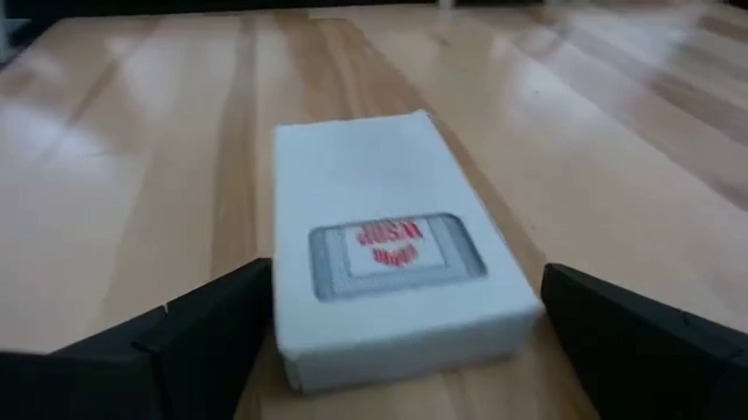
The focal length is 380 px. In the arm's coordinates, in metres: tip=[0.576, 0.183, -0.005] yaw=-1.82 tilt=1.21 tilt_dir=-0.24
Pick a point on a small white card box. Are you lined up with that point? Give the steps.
Small white card box: pixel (392, 291)
Going straight down, the gripper lands at: (410, 277)
Offset right in the picture ≈ -0.006 m
Offset up in the picture ≈ -0.016 m
Picture right, in the arm's axes = (cos(yaw), sin(yaw)) = (cos(-1.82), sin(-1.82)) = (-0.247, -0.969)
Picture up, in the arm's axes = (-sin(yaw), cos(yaw)) = (0.969, -0.247)
Move = offset right · picture right + offset up · picture up = -0.006 · (-0.247, -0.969) + (-0.016) · (0.969, -0.247) = (-0.014, 0.010) m
New position = tip + move = (0.576, 0.183) + (-0.014, 0.010) = (0.562, 0.193) m
Length of the move = √((-0.014)² + 0.010²) = 0.017 m
Lined up (within 0.02 m)? 0.017 < 0.02, so yes
